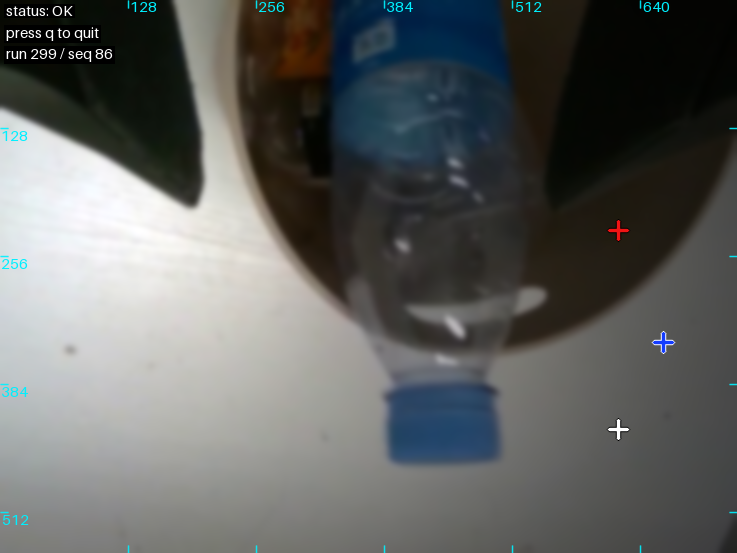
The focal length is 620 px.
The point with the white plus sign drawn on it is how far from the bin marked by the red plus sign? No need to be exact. ~16 inches
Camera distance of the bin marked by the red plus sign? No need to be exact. ~10 inches
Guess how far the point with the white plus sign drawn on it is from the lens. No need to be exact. ~24 inches
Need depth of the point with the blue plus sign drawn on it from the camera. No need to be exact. ~23 inches
